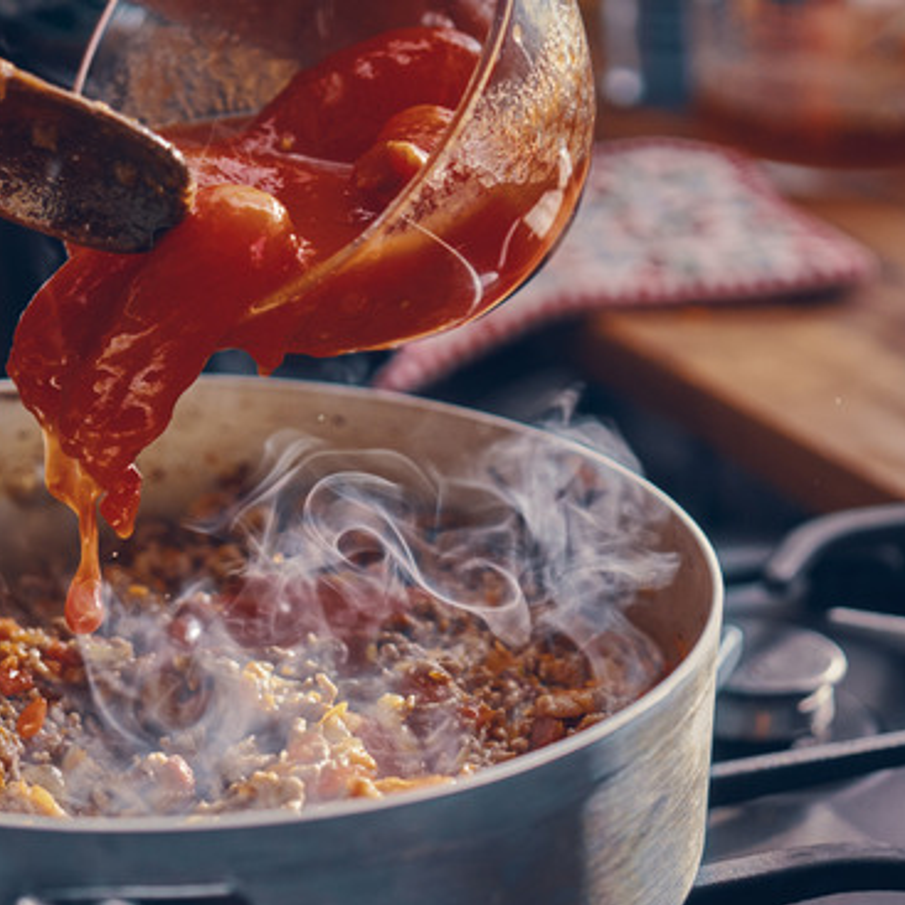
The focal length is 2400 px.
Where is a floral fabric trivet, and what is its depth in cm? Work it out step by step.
Pixel: (654, 252)
Endpoints: (378, 371), (832, 228)
Apparent span = √((832 - 378)² + (371 - 228)²) = 476 px
Actual span ≈ 20.2 cm
Distance = focal length · actual span / apparent span = 2400 · 20.2 / 476 = 101.8 cm
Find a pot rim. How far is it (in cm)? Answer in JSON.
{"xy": [136, 819], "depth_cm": 51.5}
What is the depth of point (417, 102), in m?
0.603
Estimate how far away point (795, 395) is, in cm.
89.9
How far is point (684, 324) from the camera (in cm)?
97.3
